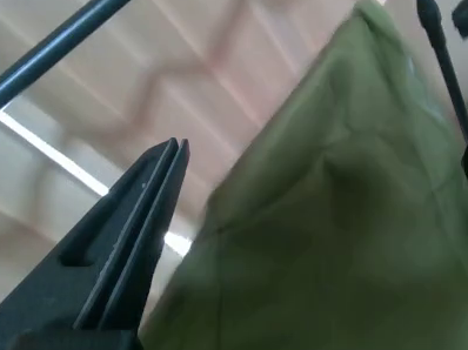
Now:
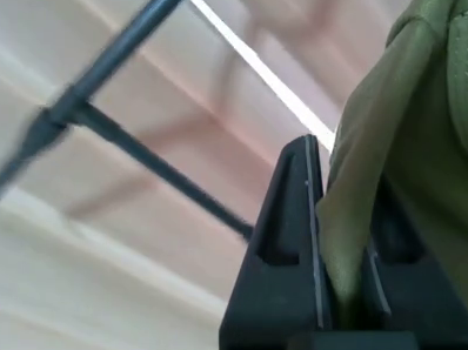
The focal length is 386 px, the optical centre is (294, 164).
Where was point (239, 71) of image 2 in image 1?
[52, 178]
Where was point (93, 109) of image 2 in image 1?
out of view
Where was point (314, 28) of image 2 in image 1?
[137, 125]
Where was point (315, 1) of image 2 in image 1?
[135, 102]
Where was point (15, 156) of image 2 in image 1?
out of view
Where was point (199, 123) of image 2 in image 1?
[13, 233]
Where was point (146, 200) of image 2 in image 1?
out of view
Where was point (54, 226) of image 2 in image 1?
out of view
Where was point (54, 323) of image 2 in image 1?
out of view
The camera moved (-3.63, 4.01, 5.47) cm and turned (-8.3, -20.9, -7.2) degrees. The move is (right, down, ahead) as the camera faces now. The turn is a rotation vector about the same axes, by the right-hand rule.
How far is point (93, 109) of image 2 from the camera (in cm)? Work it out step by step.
Same point in image 1: out of view, so can't triangulate
Depth by eye ≈ 39.6 cm
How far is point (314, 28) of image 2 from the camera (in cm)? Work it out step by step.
Same point in image 1: (137, 125)
Lens distortion: small
Corrected for the turn = (137, 125) rotated by (8.3, 20.9, 7.2) degrees = (293, 62)
Shift in y = 62 - 28 = 34 px
Pixels from centre = 62 - 164 = -102 px
Depth = (focal length * move down - pixels from centre * move ahead) / shift = (386 * 4.01 - (-102) * 5.47) / 34 = (1547.86 - (-557.94)) / 34 = 2105.8 / 34 = 61.9 cm
